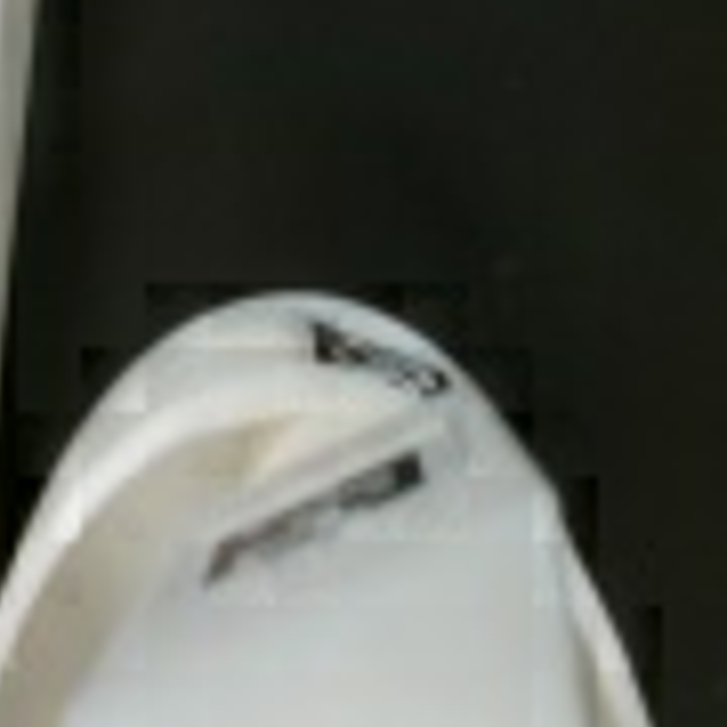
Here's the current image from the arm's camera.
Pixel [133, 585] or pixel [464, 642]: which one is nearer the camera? pixel [464, 642]
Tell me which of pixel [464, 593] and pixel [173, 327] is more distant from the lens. pixel [173, 327]
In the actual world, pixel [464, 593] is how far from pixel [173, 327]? about 10.8 cm
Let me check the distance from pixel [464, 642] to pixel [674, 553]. about 11.8 cm
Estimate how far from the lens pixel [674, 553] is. about 19.8 cm
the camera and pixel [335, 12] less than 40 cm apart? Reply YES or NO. YES
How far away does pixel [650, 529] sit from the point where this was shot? about 19.7 cm
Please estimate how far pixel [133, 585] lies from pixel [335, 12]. about 5.5 cm
